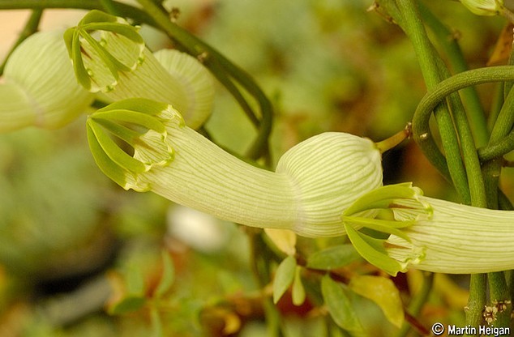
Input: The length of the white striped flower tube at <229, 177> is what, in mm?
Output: 55
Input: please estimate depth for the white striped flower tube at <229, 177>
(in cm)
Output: 18.4
